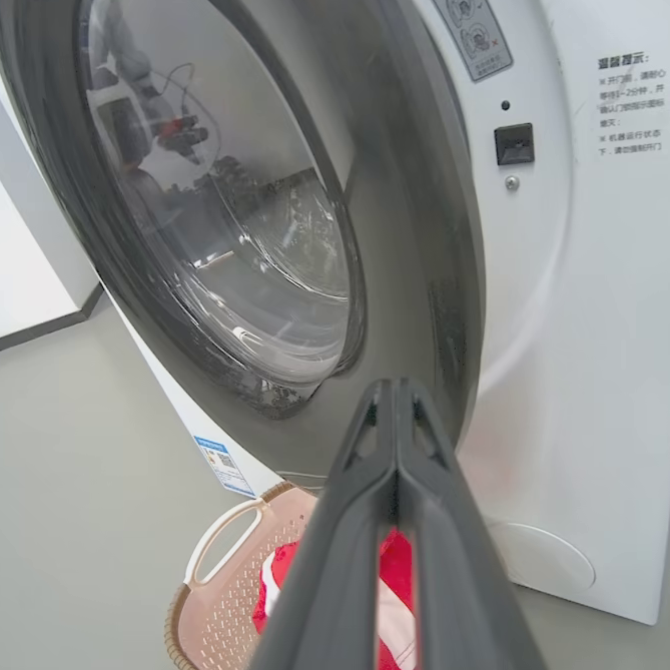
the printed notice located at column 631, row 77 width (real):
3.1cm
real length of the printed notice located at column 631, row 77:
4.9cm
